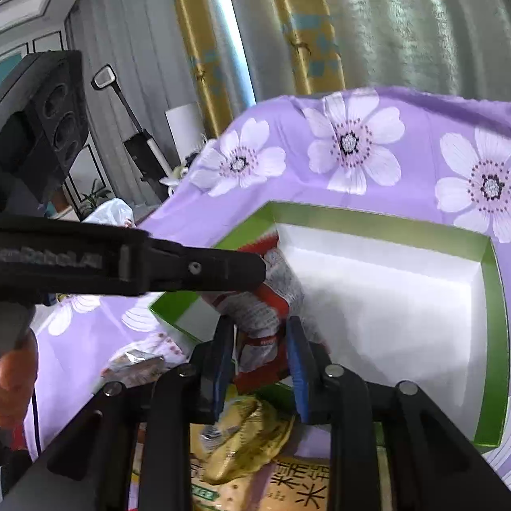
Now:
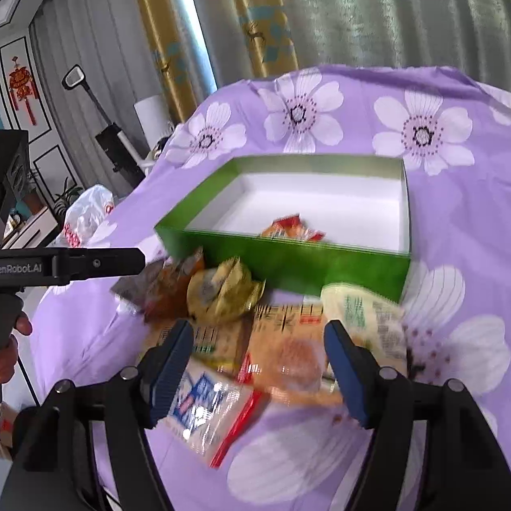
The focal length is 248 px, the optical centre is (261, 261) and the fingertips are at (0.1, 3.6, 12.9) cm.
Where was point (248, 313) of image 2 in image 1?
[264, 467]
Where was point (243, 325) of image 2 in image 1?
[253, 483]
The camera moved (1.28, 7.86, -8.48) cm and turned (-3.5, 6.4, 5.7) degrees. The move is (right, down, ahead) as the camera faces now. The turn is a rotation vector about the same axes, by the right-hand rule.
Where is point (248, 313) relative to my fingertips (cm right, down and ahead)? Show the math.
Match in image 1: (264, 467)
Lens distortion: too large to triangulate
Depth by eye ≈ 22.5 cm
Right of the camera = (x - centre x) · depth / focal length = (248 - 261) · 22.5 / 248 = -1.2 cm
Down from the camera = (y - centre y) · depth / focal length = (313 - 261) · 22.5 / 248 = 4.7 cm
From the fingertips = (right, down, depth) - fingertips = (-1.2, 4.7, 22.5) - (0.1, 3.6, 12.9) = (-1.3, 1.1, 9.6) cm
Would the fingertips close on that exact spot? no
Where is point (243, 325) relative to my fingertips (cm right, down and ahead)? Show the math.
Match in image 1: (253, 483)
Lens distortion: too large to triangulate
Depth by eye ≈ 21.5 cm
Right of the camera ≈ -1.6 cm
Down from the camera ≈ 5.7 cm
From the fingertips = (right, down, depth) - fingertips = (-1.6, 5.7, 21.5) - (0.1, 3.6, 12.9) = (-1.7, 2.1, 8.6) cm
Would the fingertips close on that exact spot? no
